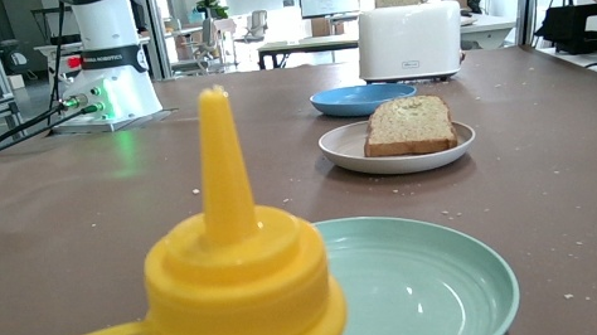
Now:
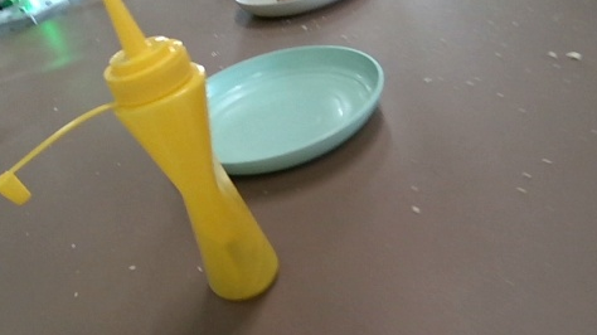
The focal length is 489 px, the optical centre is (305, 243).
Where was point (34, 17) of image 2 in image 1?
[113, 124]
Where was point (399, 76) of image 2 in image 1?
[526, 280]
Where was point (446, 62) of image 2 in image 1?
[590, 275]
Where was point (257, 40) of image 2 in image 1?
[338, 194]
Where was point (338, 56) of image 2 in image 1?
[446, 238]
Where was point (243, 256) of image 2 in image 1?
out of view
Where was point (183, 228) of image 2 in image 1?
out of view
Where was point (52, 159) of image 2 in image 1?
[63, 289]
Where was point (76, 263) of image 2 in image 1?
out of view
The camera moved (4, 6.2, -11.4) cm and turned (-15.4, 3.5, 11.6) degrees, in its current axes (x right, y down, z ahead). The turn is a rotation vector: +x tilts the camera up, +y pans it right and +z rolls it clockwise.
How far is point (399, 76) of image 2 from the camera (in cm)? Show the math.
Match in image 1: (526, 280)
Lens distortion: small
With the camera's turn undone = (526, 280) rotated by (15.4, -3.5, -11.6) degrees = (486, 106)
Shift in x = 486 − 399 = 87 px
Pixels from centre = 486 − 305 = 181 px
Depth = (focal length × move right − pixels from centre × move ahead) ÷ shift = (489 × 4 − 181 × (-11.4)) ÷ 87 = (1956 − (-2063.4)) ÷ 87 = 4019.4 ÷ 87 = 46.2 cm
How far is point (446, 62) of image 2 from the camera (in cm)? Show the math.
Match in image 1: (590, 275)
Lens distortion: small
With the camera's turn undone = (590, 275) rotated by (15.4, -3.5, -11.6) degrees = (547, 88)
Shift in x = 547 − 446 = 101 px
Pixels from centre = 547 − 305 = 242 px
Depth = (focal length × move right − pixels from centre × move ahead) ÷ shift = (489 × 4 − 242 × (-11.4)) ÷ 101 = (1956 − (-2758.8)) ÷ 101 = 4714.8 ÷ 101 = 46.7 cm
